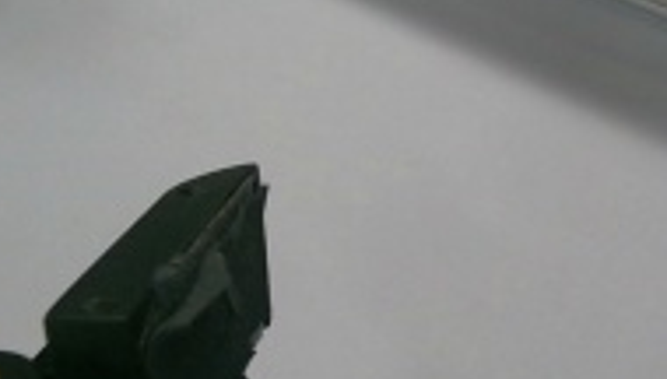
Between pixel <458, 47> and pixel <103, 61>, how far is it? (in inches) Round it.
approximately 5 in
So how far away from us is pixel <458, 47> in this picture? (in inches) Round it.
approximately 10 in
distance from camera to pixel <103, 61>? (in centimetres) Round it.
approximately 30 cm
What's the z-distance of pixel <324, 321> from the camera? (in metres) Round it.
approximately 0.22 m
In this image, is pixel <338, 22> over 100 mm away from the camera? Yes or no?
yes
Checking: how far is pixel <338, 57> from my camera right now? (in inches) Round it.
approximately 11 in
